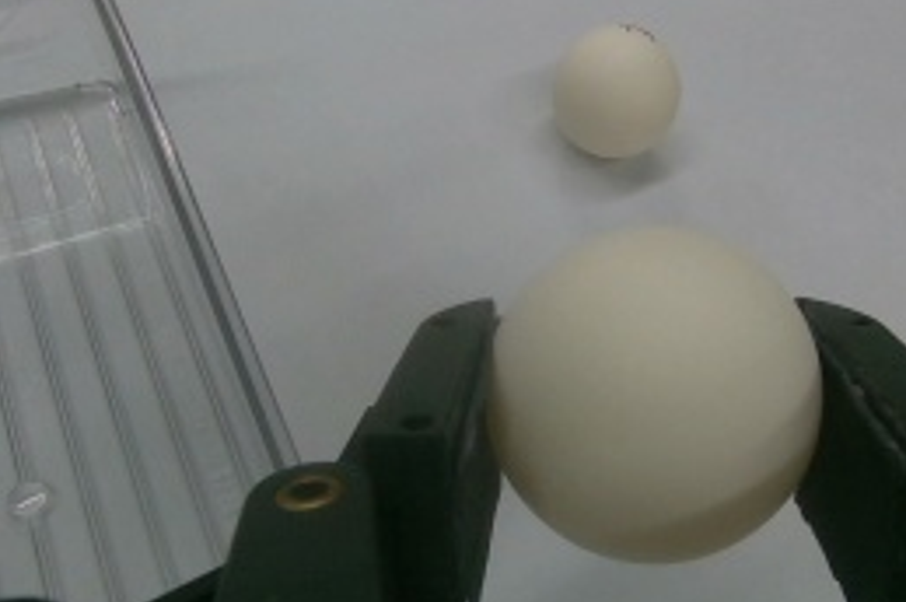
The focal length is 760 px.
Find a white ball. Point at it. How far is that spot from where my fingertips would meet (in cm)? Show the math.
Where the fingertips would meet: at (639, 358), depth ≈ 11.2 cm
White ball: at (617, 89), depth ≈ 21.7 cm
Forward = object depth − fingertip depth = 21.7 − 11.2 = 10.5 cm
Right of the fingertips ≈ 0.4 cm
Down from the fingertips ≈ -7.1 cm
Straight-line distance = √(forward² + right² + down²) = √(10.5² + 0.4² + (-7.1)²) = 12.7 cm
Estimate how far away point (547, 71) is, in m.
0.261
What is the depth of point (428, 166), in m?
0.230
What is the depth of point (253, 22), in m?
0.247
